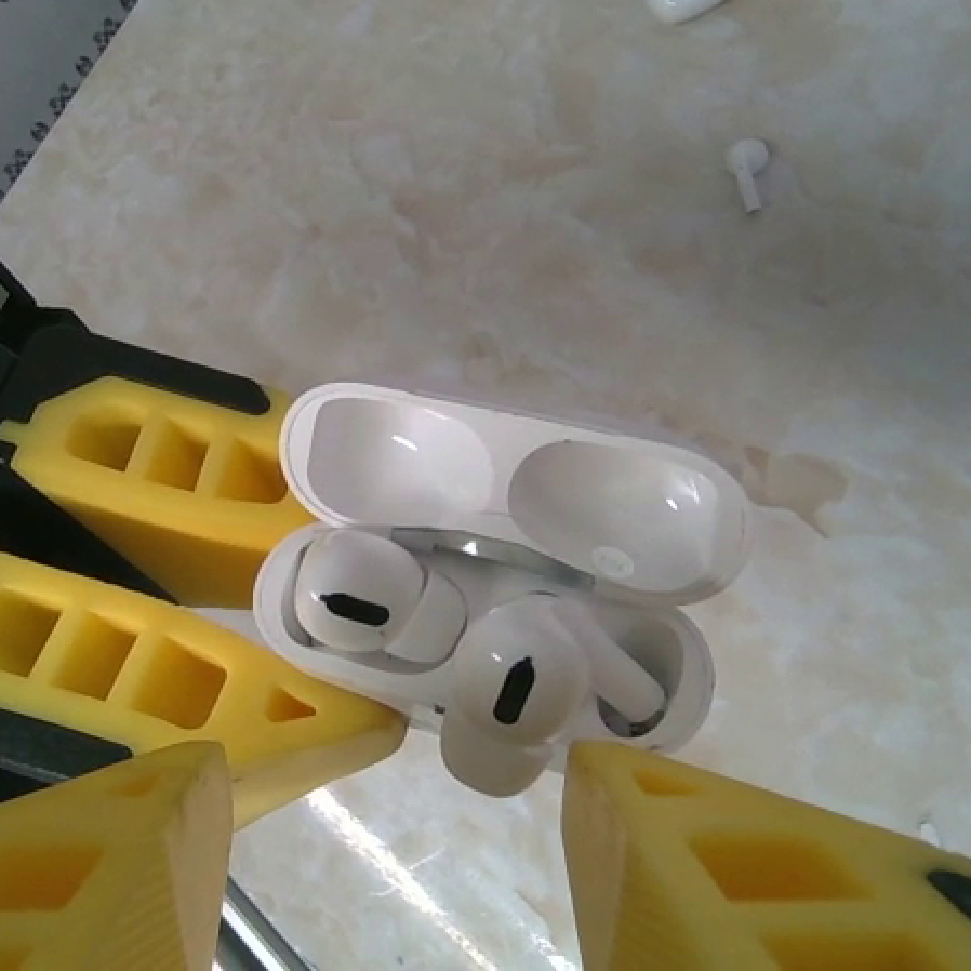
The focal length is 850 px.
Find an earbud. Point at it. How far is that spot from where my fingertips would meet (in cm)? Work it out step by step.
Where the fingertips would meet: pixel (397, 782), depth: about 9.3 cm
Earbud: pixel (364, 593), depth: about 11.2 cm
Forward = object depth - fingertip depth = 11.2 - 9.3 = 1.9 cm
Right of the fingertips: about -0.4 cm
Down from the fingertips: about -1.8 cm
Straight-line distance = sqrt(forward^2 + right^2 + down^2) = sqrt(1.9^2 + (-0.4)^2 + (-1.8)^2) = 2.6 cm
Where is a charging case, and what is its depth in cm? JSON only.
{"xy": [623, 526], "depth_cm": 11.1}
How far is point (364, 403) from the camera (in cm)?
11.3
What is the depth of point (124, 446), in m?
0.137
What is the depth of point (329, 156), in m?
0.469
